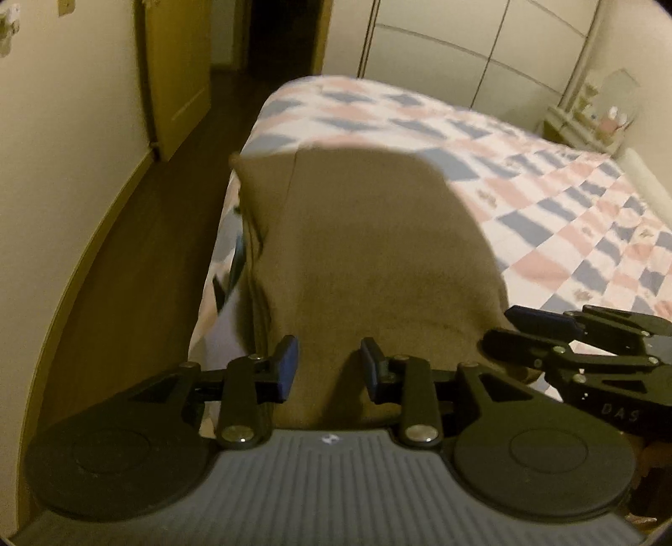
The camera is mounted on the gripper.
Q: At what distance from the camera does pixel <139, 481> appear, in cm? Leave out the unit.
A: 3.9
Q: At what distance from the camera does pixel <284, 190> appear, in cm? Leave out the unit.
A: 21.1
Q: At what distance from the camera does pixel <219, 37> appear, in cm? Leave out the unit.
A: 210.0
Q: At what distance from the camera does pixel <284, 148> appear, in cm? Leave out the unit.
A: 67.6
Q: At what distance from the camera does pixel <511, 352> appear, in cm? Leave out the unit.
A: 15.3
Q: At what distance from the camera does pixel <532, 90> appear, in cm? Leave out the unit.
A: 167.2
